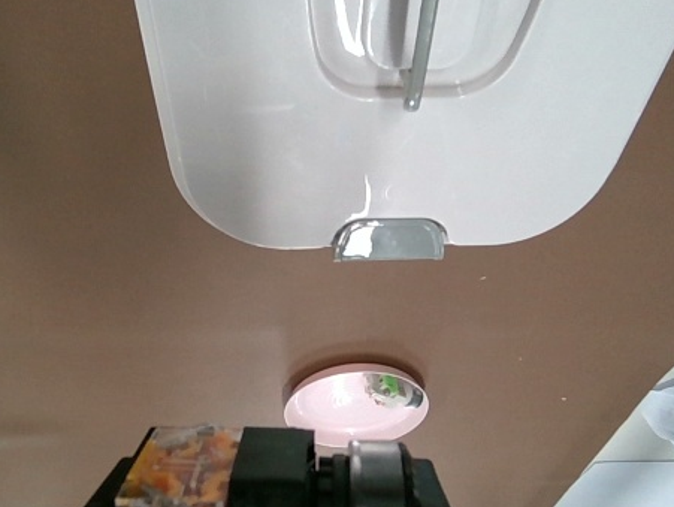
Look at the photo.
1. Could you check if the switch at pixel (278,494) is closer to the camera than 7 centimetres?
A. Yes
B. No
B
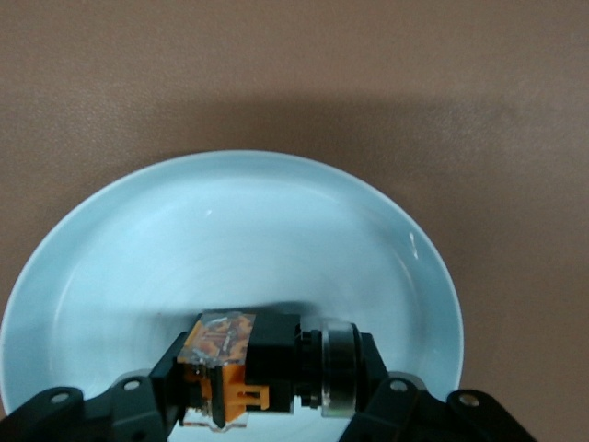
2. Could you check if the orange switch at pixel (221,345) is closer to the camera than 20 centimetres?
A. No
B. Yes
B
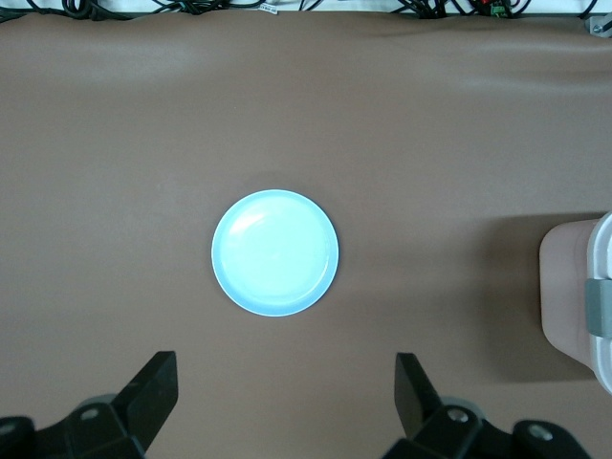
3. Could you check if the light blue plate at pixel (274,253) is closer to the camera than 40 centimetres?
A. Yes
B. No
B
